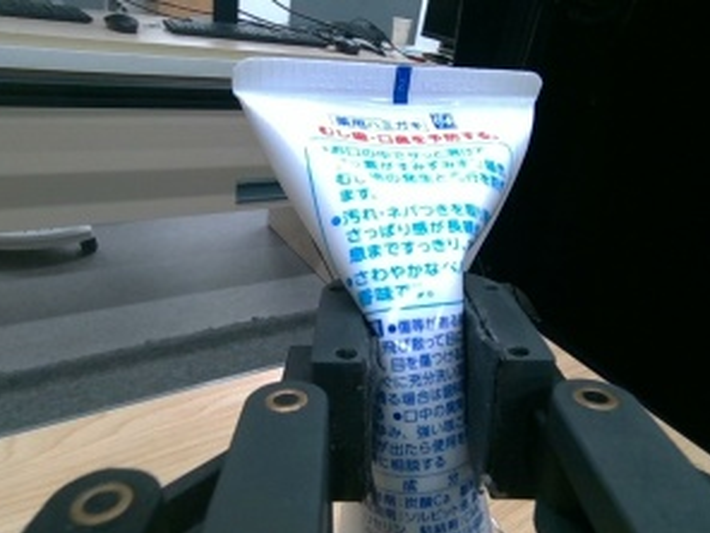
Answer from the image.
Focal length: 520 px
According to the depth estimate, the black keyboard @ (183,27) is 1131 millimetres from the camera.
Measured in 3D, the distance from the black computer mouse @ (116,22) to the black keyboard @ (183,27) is 151 millimetres.
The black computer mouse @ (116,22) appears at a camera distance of 1025 millimetres.
